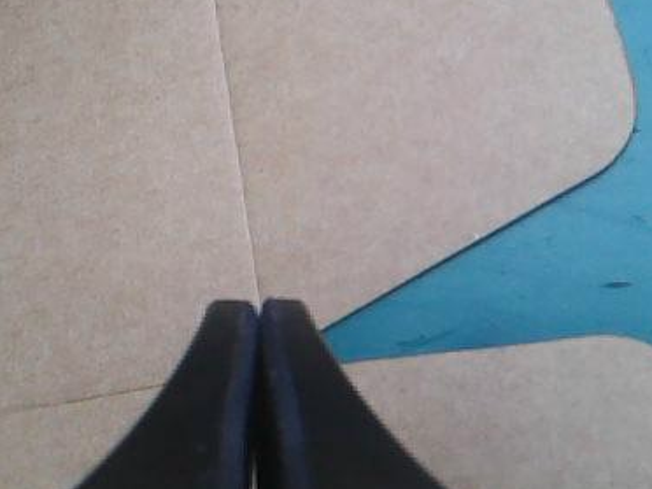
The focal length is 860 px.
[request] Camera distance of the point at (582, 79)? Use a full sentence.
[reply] From the lens, the point at (582, 79) is about 0.206 meters away.
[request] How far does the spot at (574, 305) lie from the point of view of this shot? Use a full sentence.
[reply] Seen from the camera, the spot at (574, 305) lies at a depth of 0.202 meters.
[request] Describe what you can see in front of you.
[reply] A flat piece of brown cardboard with creases and rounded flaps lies on a blue surface that has a few dark marks. The dark tips of my gripper reach in from the bottom of the view, close together and out of focus.
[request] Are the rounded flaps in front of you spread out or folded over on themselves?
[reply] They are spread out flat.
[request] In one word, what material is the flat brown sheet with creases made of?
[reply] Cardboard
